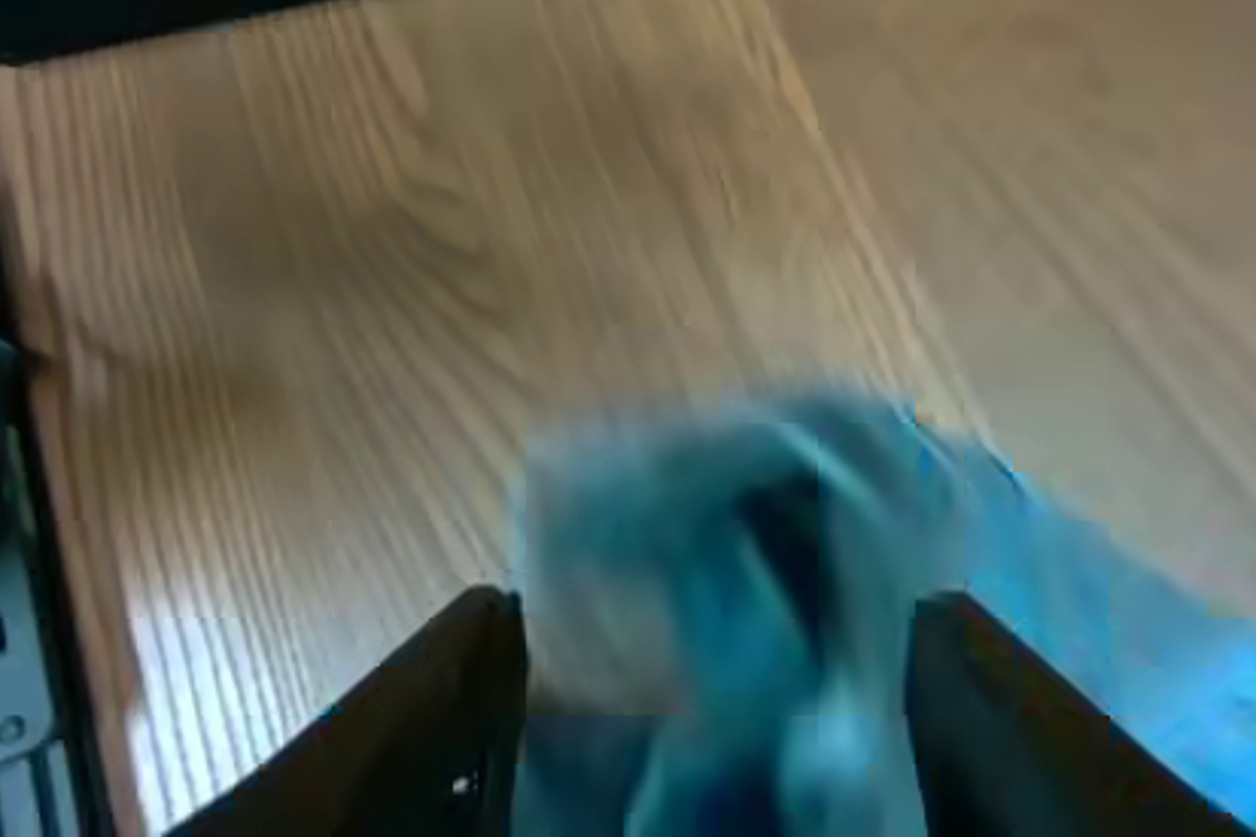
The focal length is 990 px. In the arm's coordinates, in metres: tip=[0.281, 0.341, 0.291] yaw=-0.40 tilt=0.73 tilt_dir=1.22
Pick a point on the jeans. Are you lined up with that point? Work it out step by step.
Jeans: pixel (752, 503)
Going straight down, the gripper lands at: (748, 606)
Gap right in the image ≈ 0.002 m
Gap up in the image ≈ 0.039 m
Image right, in the arm's axes = (cos(yaw), sin(yaw)) = (cos(-0.40), sin(-0.40)) = (0.921, -0.389)
Image up, in the arm's axes = (-sin(yaw), cos(yaw)) = (0.389, 0.921)
Move = gap right × image right + gap up × image up = 0.002 × (0.921, -0.389) + 0.039 × (0.389, 0.921) = (0.017, 0.035) m
Goal = tip + move = (0.281, 0.341) + (0.017, 0.035) = (0.298, 0.376) m
Length of the move = √(0.017² + 0.035²) = 0.039 m
Lined up (within 0.02 m)? 0.039 ≥ 0.02, so no
